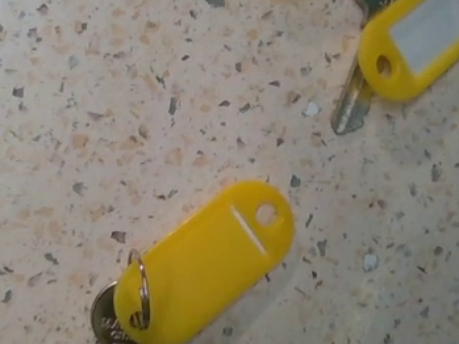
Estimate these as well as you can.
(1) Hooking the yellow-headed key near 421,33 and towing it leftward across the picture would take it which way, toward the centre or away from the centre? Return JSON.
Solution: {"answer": "toward the centre"}
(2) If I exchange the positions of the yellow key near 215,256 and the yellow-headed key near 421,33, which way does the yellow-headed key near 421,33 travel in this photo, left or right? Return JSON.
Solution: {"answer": "left"}
